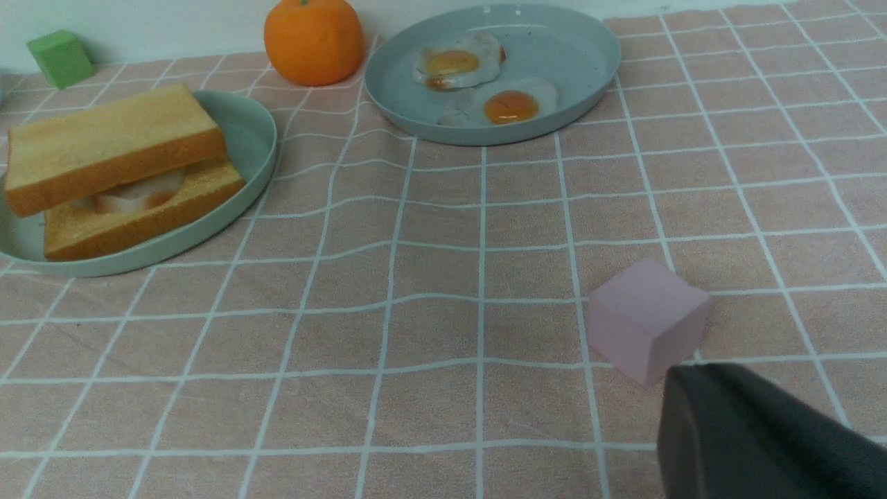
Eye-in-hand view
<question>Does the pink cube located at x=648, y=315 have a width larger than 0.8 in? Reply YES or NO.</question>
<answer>YES.</answer>
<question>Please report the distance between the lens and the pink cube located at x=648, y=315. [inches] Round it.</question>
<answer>The depth is 10 in.</answer>
